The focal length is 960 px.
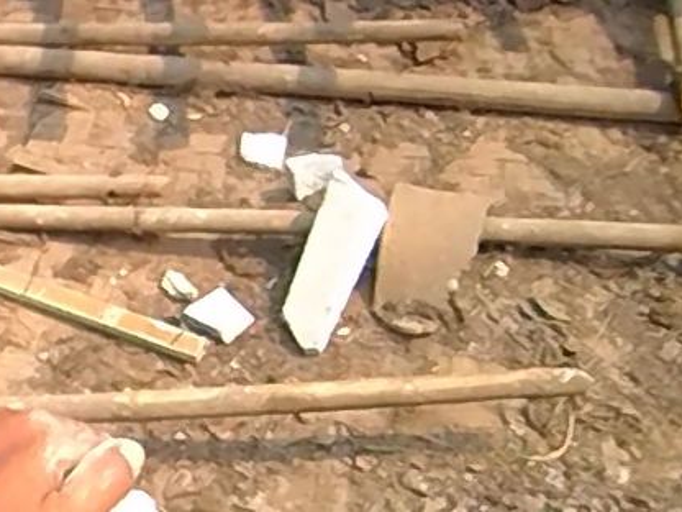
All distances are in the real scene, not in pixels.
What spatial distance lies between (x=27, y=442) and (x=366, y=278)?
1.050 metres

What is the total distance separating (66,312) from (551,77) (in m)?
0.992

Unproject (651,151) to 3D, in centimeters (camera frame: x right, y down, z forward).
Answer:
(55.0, -18.4, 170.3)

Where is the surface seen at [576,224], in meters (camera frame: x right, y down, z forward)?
(0.365, -0.050, 1.491)

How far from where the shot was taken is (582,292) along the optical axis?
1.486m

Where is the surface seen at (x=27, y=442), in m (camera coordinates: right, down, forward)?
(-0.145, 0.086, 0.440)

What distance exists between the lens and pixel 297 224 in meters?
1.519

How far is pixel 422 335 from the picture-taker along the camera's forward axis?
4.690 ft

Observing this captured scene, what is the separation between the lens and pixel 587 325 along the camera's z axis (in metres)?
1.437

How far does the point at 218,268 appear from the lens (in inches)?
60.07

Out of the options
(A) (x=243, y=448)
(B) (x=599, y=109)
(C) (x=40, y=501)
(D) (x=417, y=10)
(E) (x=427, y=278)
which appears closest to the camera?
(C) (x=40, y=501)

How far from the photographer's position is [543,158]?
169.7 cm

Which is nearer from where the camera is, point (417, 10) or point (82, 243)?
point (82, 243)

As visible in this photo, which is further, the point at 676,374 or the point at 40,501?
the point at 676,374

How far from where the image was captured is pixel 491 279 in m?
1.481

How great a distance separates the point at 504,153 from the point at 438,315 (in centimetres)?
37.9

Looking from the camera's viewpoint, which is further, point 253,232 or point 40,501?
point 253,232

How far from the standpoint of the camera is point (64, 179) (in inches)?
62.66

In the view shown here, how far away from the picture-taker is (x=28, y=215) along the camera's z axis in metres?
1.541

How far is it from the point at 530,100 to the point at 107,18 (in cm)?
88.0

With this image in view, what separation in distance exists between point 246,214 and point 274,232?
0.053 meters

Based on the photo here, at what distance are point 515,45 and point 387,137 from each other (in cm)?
40.7

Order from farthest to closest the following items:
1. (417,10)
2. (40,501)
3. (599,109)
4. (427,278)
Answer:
(417,10)
(599,109)
(427,278)
(40,501)
